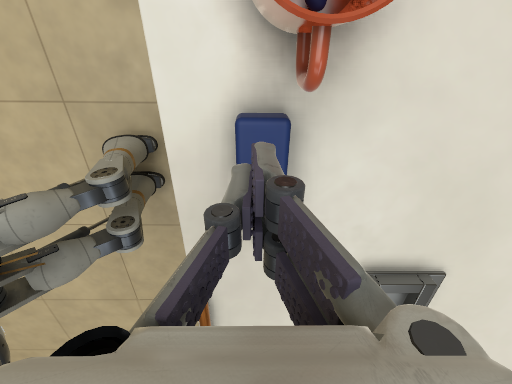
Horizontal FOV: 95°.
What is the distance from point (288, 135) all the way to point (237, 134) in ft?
0.149

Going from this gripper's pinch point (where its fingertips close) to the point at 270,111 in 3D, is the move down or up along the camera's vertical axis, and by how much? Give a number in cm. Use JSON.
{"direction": "up", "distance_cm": 7.6}

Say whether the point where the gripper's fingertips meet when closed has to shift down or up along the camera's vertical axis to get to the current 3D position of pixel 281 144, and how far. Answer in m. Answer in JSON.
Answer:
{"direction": "up", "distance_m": 0.041}

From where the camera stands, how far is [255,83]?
214 mm

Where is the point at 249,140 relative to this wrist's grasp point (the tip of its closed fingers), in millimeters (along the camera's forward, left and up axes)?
(79, 4, 45)

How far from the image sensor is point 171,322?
5.8 centimetres

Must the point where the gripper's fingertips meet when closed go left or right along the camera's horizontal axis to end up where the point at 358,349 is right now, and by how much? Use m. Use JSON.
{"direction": "right", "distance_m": 0.018}

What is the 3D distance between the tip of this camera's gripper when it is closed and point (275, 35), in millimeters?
146

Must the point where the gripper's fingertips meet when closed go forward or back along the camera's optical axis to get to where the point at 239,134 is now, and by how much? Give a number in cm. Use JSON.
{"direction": "forward", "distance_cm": 7.6}

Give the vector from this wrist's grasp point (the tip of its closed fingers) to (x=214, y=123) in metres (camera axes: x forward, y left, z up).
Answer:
(0.101, 0.039, 0.066)

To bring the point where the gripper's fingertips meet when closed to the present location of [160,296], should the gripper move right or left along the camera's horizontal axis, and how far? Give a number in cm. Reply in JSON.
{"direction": "left", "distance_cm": 2.3}

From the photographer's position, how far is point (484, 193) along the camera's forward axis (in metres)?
0.273

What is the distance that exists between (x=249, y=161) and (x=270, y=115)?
0.045 metres

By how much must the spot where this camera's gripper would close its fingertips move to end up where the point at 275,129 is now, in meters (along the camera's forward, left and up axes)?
(0.074, -0.019, 0.053)

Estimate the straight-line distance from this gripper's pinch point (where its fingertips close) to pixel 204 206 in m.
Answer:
0.161

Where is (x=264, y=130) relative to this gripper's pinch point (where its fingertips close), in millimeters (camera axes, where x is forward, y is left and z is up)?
(74, -9, 52)

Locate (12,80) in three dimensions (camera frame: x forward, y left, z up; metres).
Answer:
(0.878, 0.910, 0.417)

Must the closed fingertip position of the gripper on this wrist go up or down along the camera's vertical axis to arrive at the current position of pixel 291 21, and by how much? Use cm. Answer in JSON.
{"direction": "up", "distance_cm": 9.8}

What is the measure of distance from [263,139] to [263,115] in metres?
0.022

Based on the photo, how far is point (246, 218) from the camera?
10.0cm
